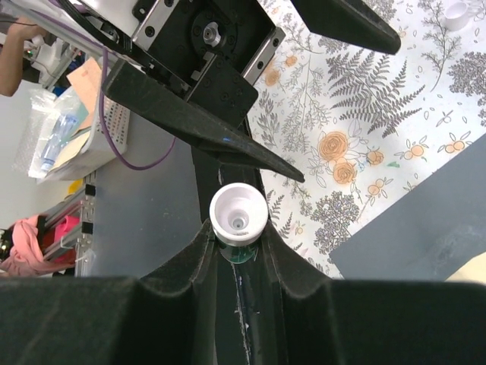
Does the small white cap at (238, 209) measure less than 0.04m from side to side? Yes
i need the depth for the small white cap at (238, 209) 10.3cm
